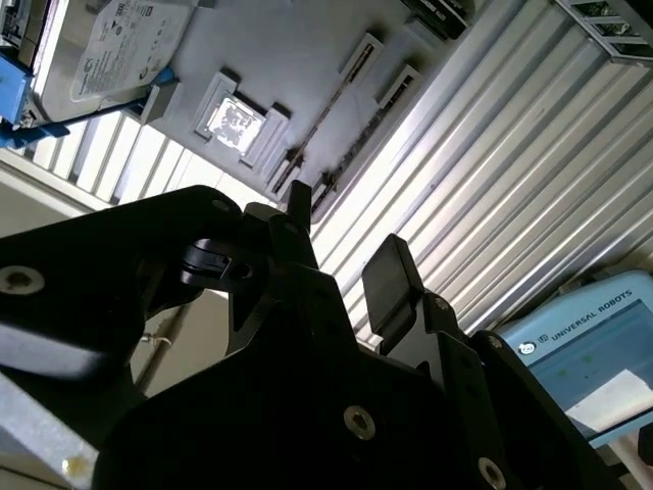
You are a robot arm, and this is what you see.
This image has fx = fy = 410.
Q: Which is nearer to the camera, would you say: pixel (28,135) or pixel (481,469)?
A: pixel (481,469)
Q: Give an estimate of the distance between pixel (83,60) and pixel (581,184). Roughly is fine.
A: 38 cm
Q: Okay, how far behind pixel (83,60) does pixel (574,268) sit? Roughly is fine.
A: 20 cm
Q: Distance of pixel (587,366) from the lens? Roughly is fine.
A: 41 cm
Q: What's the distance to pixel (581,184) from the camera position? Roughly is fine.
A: 35 cm
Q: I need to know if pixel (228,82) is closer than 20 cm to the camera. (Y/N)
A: N
